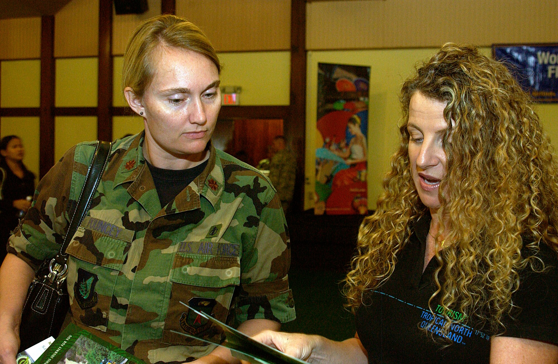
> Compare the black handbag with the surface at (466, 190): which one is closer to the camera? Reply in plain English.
the surface at (466, 190)
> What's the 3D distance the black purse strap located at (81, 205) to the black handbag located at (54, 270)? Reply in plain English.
0.14 m or so.
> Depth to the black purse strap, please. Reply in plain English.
Looks like 1.39 m.
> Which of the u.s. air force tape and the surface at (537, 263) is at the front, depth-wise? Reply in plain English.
I'd say the surface at (537, 263).
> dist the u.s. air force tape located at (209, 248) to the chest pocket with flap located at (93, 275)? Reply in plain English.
About 0.23 m, straight-line.
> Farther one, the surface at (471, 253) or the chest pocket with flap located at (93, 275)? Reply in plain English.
Looks like the chest pocket with flap located at (93, 275).
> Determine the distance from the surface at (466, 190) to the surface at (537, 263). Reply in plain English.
I get 0.16 m.
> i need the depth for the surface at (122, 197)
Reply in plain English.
Maybe 1.40 m.
